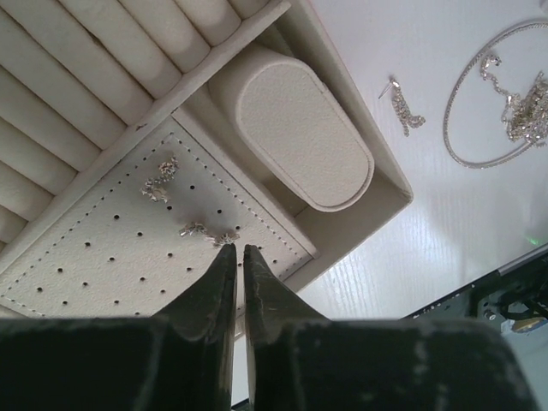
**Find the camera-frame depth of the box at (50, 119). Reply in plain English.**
0.116 m or so.

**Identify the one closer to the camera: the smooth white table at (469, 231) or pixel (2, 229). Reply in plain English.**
Pixel (2, 229) is nearer.

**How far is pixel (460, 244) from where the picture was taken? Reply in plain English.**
Somewhere near 0.352 m.

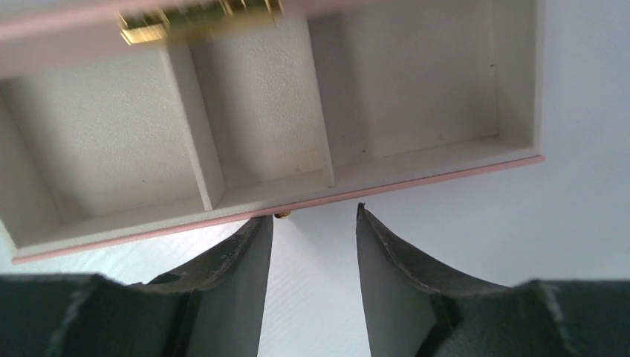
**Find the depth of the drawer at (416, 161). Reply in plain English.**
0.143 m or so.

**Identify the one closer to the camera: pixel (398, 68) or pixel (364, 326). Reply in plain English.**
Pixel (398, 68) is nearer.

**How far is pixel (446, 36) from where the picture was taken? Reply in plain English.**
Somewhere near 0.138 m.

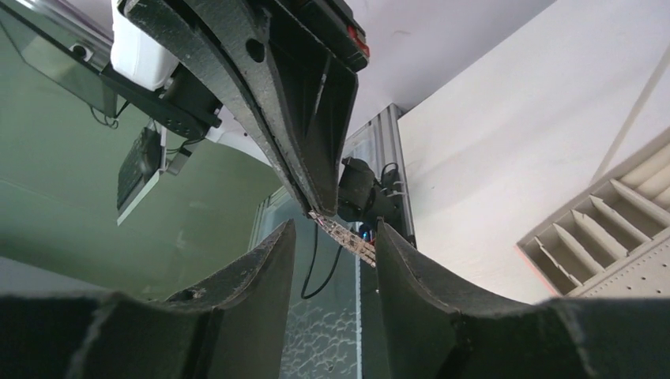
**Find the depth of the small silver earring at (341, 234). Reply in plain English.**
0.173 m or so.

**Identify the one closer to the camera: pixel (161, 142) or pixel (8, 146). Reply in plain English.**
Pixel (161, 142) is nearer.

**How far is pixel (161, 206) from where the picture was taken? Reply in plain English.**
Somewhere near 1.301 m.

